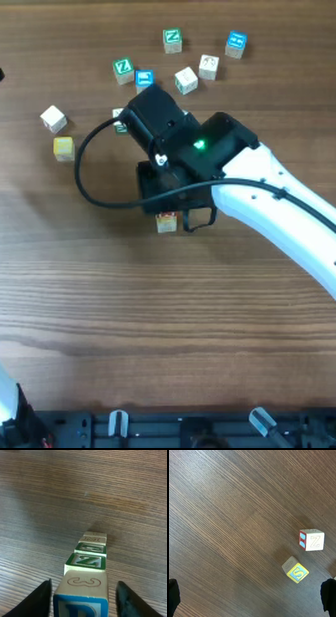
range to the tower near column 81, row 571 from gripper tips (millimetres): 13
